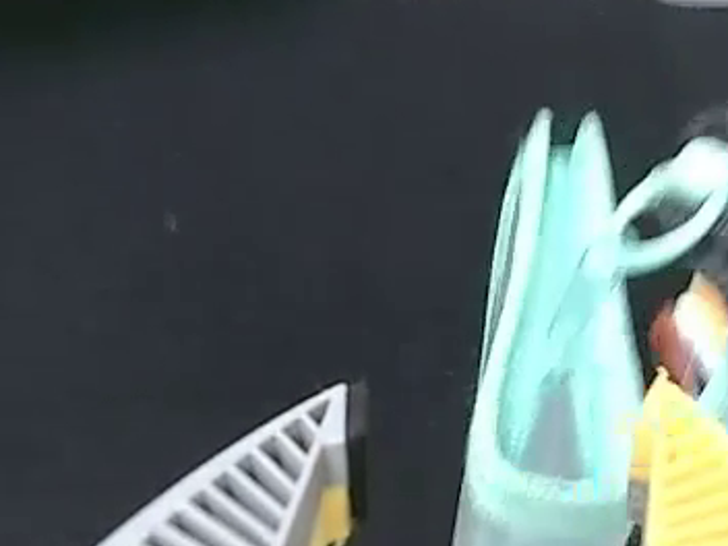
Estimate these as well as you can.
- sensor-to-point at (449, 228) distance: 18.5 inches
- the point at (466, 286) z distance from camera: 17.7 inches
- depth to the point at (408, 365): 16.6 inches
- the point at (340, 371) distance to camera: 16.3 inches
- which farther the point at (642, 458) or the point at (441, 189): The point at (441, 189)
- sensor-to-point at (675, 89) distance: 21.8 inches
